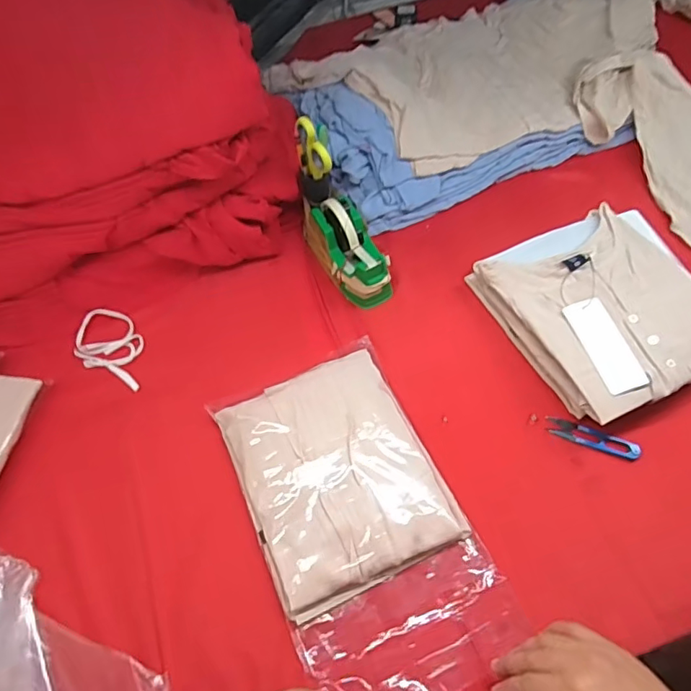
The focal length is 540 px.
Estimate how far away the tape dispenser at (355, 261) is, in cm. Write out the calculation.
Opposite edges: (306, 201), (373, 307)
Physical size ≈ 17.4 cm
Size in the image = √((373 − 306)² + (307 − 201)²) = 125 px
Depth = focal length × physical size / size in the image = 540 × 17.4 / 125 = 75.2 cm
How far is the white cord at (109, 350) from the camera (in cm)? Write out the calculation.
Opposite edges: (89, 311), (136, 392)
Physical size ≈ 12.7 cm
Size in the image = √((136 − 89)² + (392 − 311)²) = 94 px
Depth = focal length × physical size / size in the image = 540 × 12.7 / 94 = 73.0 cm
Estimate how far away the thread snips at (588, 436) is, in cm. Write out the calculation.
Opposite edges: (547, 423), (641, 454)
Physical size ≈ 11.8 cm
Size in the image = √((641 − 547)² + (454 − 423)²) = 99 px
Depth = focal length × physical size / size in the image = 540 × 11.8 / 99 = 64.4 cm
